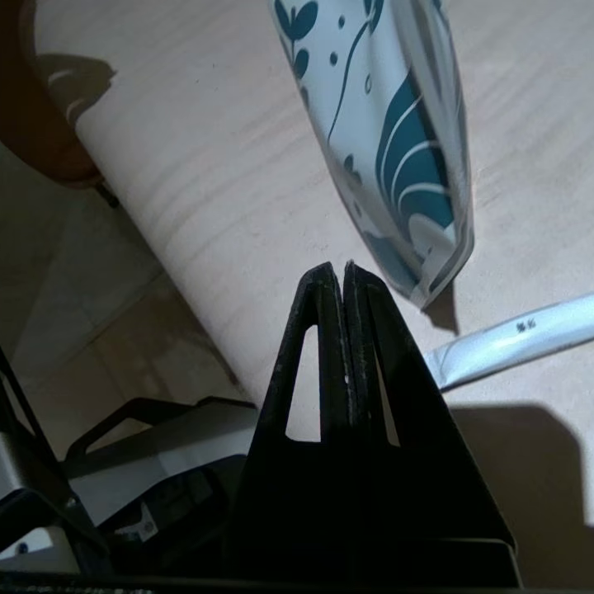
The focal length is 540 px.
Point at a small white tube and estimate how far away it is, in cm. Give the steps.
Location: (539, 330)
Edges: (541, 308), (556, 351)
Size in the image = sqrt((556 - 541)^2 + (351 - 308)^2) = 46 px
Physical size: about 1.3 cm
Depth = focal length * physical size / size in the image = 540 * 1.3 / 46 = 15.3 cm
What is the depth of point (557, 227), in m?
0.173
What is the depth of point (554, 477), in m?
0.153
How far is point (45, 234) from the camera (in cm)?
120.2
